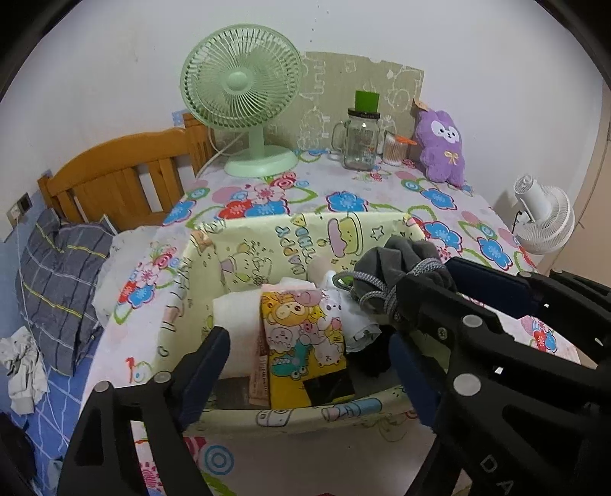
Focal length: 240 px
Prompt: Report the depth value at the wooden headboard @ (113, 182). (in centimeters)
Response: 56.6

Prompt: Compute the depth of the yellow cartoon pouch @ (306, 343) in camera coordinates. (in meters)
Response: 0.135

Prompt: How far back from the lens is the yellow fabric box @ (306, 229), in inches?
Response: 7.6

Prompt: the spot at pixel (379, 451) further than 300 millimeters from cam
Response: No

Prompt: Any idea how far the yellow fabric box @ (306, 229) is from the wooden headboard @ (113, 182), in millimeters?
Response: 810

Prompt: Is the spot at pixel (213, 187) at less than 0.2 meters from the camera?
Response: No

